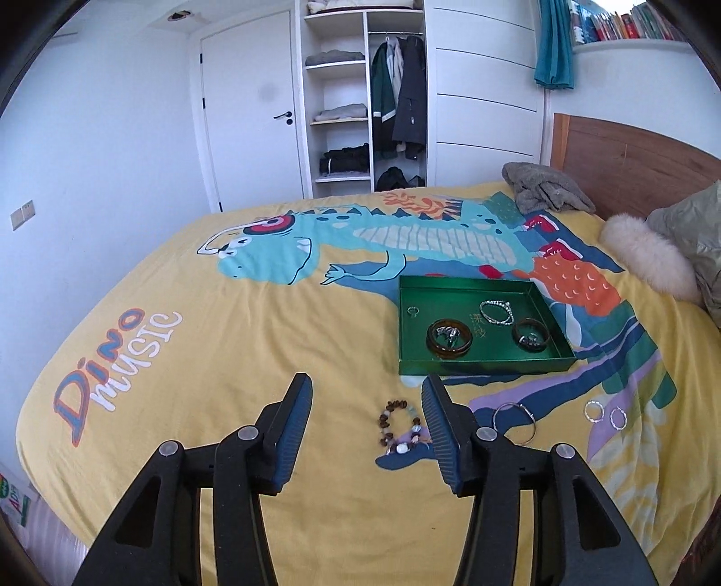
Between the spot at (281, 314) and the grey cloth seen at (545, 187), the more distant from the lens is the grey cloth seen at (545, 187).
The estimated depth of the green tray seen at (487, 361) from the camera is 36.8 cm.
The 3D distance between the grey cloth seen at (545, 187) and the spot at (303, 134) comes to 129.9 cm.
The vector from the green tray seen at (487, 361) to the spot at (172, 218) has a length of 229.2 cm.
